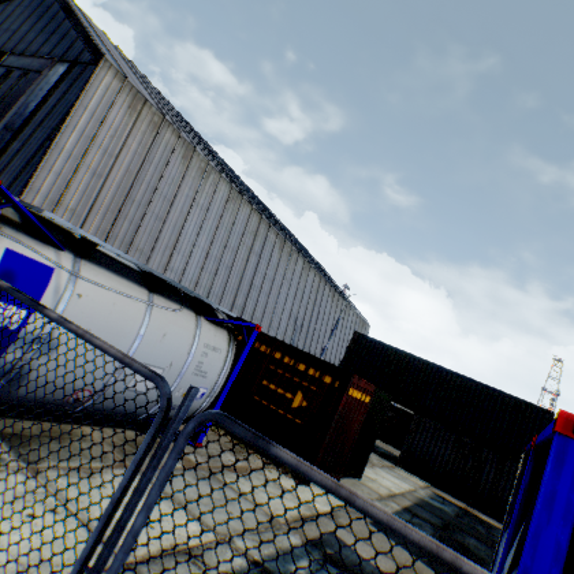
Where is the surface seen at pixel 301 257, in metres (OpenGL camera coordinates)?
(1.53, 2.90, -41.00)

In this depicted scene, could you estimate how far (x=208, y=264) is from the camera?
29697 mm

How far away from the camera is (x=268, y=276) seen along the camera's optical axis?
1432 inches

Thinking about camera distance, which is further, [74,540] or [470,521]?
[470,521]

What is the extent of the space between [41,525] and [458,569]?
496cm

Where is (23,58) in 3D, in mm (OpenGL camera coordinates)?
(-14211, 12646, -24723)

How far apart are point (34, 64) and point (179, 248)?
478 inches

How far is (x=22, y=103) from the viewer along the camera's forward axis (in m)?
22.9

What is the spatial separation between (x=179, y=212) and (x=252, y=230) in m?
7.70

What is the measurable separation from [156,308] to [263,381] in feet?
18.5

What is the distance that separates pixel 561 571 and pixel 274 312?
35.4 metres

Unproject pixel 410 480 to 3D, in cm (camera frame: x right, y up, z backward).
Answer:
(619, -933, -2210)

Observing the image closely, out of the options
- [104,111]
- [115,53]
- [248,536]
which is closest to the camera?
[248,536]

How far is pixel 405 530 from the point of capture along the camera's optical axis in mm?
2074

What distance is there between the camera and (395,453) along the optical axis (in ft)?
107

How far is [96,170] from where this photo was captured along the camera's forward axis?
2173 centimetres

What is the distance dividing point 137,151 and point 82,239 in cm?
1786

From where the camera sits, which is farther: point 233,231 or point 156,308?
point 233,231

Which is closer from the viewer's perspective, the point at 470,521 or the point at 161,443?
the point at 161,443

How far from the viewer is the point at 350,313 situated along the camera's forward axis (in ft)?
177

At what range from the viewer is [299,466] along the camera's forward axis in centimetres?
238

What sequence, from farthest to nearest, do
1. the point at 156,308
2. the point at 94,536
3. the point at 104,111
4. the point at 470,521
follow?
the point at 104,111 > the point at 470,521 > the point at 156,308 > the point at 94,536

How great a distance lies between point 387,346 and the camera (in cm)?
2747
